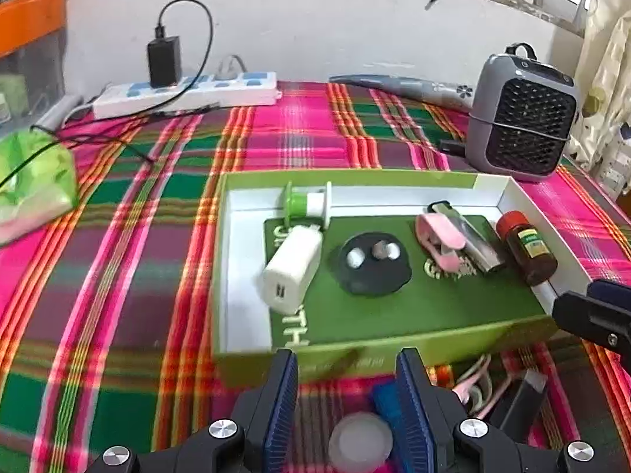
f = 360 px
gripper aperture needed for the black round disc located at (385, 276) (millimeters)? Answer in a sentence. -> A grasp on the black round disc located at (385, 276) requires a jaw opening of about 47 mm.
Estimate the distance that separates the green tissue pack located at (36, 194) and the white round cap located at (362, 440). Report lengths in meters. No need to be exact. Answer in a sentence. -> The real-world distance between the green tissue pack located at (36, 194) and the white round cap located at (362, 440) is approximately 0.29 m.
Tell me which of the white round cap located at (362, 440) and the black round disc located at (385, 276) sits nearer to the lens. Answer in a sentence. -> Between the white round cap located at (362, 440) and the black round disc located at (385, 276), the lens is nearest to the white round cap.
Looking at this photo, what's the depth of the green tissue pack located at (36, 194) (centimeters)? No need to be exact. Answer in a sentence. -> The distance between the lens and the green tissue pack located at (36, 194) is 21 cm.
